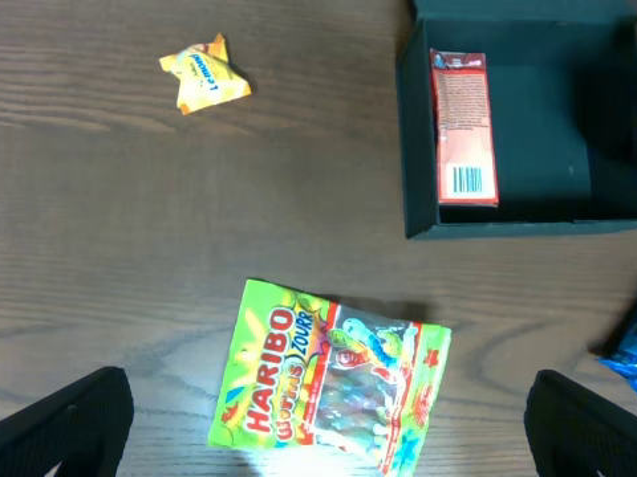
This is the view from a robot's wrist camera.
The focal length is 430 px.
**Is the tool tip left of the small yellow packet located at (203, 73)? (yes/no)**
No.

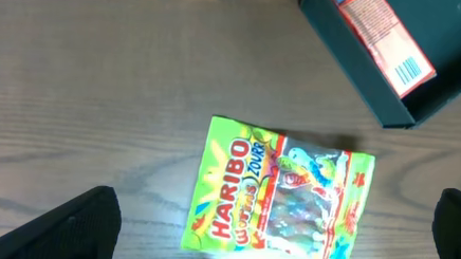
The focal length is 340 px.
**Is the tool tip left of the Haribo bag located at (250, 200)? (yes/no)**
No.

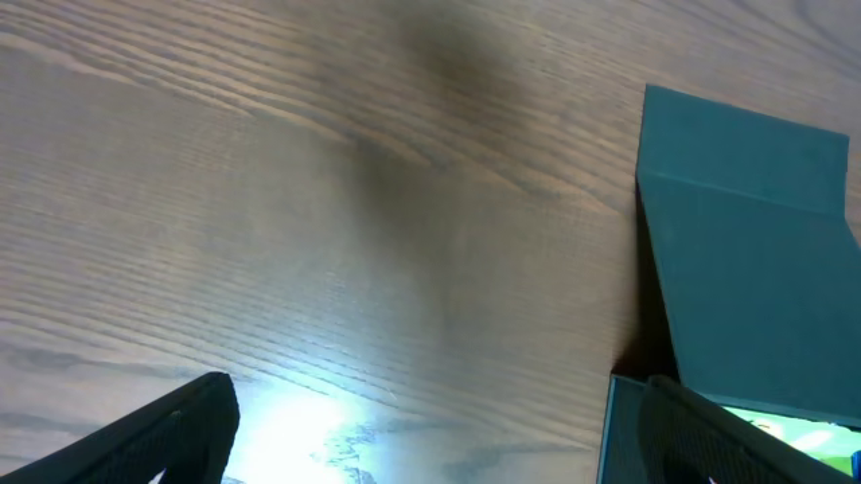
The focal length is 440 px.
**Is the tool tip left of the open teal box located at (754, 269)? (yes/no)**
Yes.

